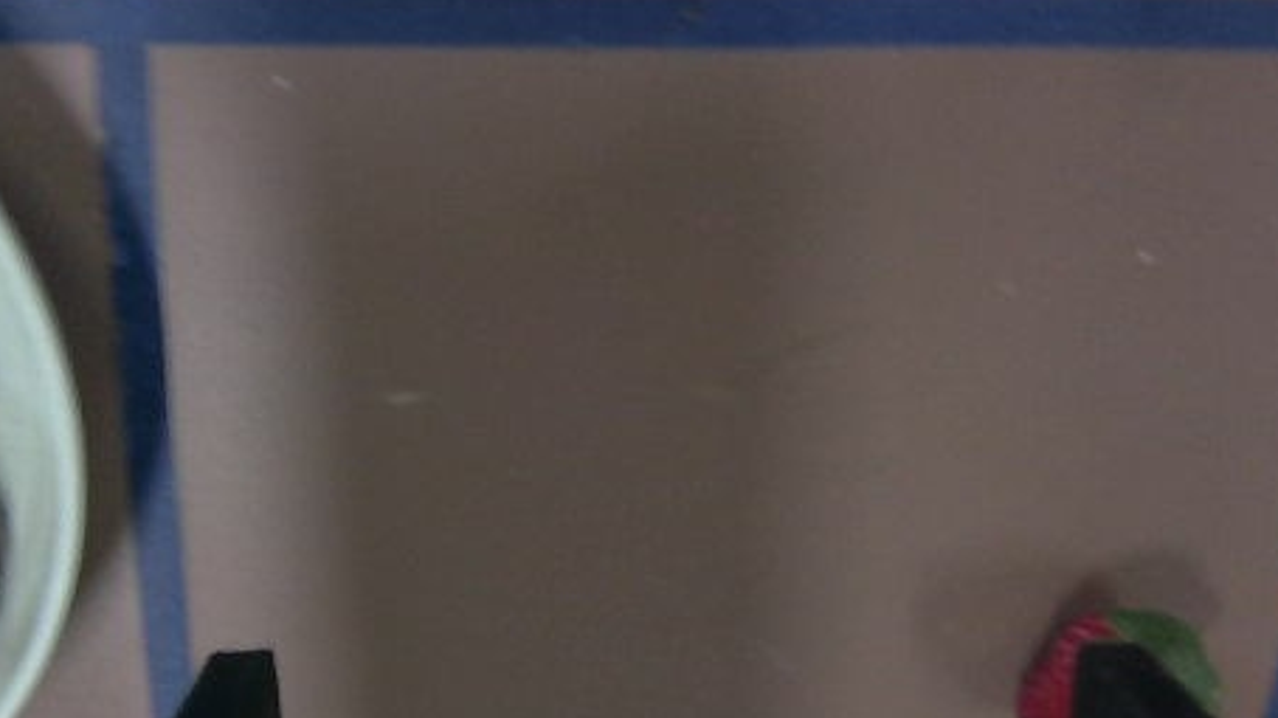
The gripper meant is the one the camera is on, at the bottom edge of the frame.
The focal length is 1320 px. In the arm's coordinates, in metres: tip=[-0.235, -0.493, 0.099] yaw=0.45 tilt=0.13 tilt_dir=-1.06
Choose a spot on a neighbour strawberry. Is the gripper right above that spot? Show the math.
Neighbour strawberry: pixel (1045, 694)
Going straight down, the gripper lands at: (642, 389)
Offset right in the image: about 0.079 m
Offset up in the image: about -0.062 m
Image right, in the arm's axes = (cos(yaw), sin(yaw)) = (cos(0.45), sin(0.45)) = (0.900, 0.435)
Image up, in the arm's axes = (-sin(yaw), cos(yaw)) = (-0.435, 0.900)
Move = offset right * image right + offset up * image up = 0.079 * (0.900, 0.435) + (-0.062) * (-0.435, 0.900) = (0.098, -0.021) m
Target = tip + move = (-0.235, -0.493) + (0.098, -0.021) = (-0.137, -0.514) m
Distance to move = sqrt(0.098^2 + (-0.021)^2) = 0.100 m
Lined up (within 0.02 m)? 0.100 >= 0.02, so no
